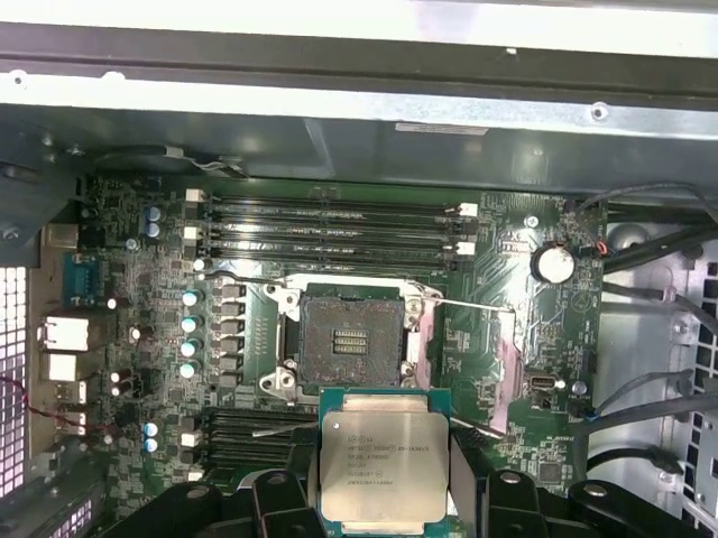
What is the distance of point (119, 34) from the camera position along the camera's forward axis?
0.340 feet

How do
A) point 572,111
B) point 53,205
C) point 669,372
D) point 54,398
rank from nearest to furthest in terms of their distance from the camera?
1. point 572,111
2. point 53,205
3. point 54,398
4. point 669,372

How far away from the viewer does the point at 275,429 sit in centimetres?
25.9

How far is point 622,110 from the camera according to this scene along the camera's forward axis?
0.345ft

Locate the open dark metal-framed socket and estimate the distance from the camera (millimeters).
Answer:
(346,337), 256 millimeters

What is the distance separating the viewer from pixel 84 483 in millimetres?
252

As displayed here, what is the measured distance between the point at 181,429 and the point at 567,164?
0.237 metres

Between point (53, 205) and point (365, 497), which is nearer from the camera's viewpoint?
point (365, 497)

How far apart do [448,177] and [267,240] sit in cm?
10.7

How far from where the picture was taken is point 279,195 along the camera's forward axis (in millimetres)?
256

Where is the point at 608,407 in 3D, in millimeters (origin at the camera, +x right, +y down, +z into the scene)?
(155, 83, 273)

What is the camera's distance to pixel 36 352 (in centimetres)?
23.0

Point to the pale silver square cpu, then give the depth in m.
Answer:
(384, 469), 0.144 m

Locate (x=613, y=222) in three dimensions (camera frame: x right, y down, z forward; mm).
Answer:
(155, -32, 269)

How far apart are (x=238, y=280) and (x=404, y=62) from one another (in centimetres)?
18.2

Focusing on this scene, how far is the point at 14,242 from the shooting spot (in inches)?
7.77

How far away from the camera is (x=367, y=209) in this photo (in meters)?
0.253

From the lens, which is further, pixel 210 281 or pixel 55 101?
pixel 210 281

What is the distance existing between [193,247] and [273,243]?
4.3 centimetres

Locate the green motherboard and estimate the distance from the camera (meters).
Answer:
(504,291), 0.257 meters
